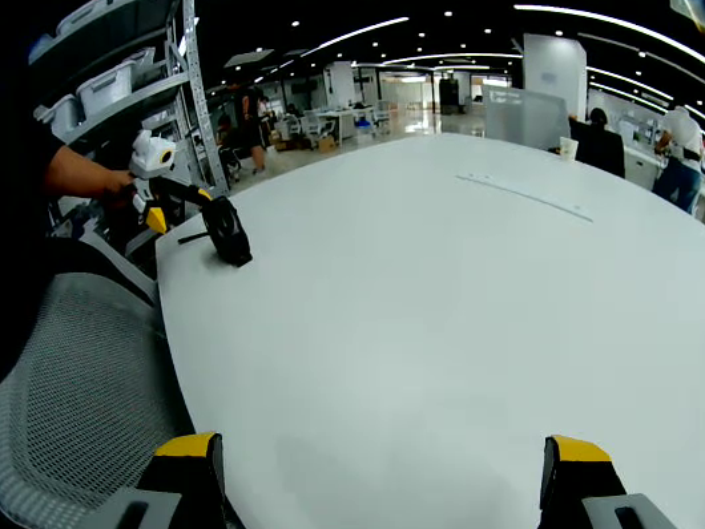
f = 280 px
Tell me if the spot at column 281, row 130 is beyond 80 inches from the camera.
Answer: Yes
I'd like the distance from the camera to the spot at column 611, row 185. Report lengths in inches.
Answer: 18.2 inches
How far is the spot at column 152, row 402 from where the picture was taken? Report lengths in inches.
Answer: 7.4 inches
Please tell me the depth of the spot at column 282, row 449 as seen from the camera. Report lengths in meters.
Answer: 0.154 meters
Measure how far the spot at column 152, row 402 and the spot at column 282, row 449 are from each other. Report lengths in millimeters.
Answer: 144 millimeters
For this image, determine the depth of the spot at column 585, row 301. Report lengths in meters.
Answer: 0.210 meters
